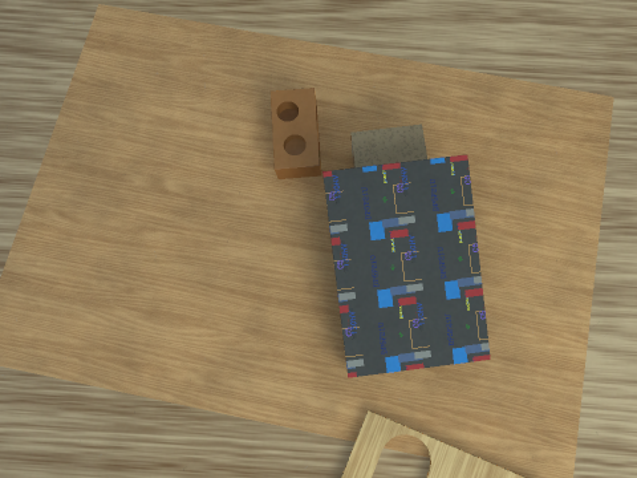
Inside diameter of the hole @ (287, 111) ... 0.022m
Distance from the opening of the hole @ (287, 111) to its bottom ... 0.016m
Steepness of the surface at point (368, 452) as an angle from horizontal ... 0°
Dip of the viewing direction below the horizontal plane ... 75°
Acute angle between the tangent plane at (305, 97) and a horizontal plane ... 0°
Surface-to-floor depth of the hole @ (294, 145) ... 0.010m
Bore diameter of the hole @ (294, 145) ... 0.022m
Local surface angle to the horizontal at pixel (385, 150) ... 0°
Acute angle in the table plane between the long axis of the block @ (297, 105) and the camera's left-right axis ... 86°
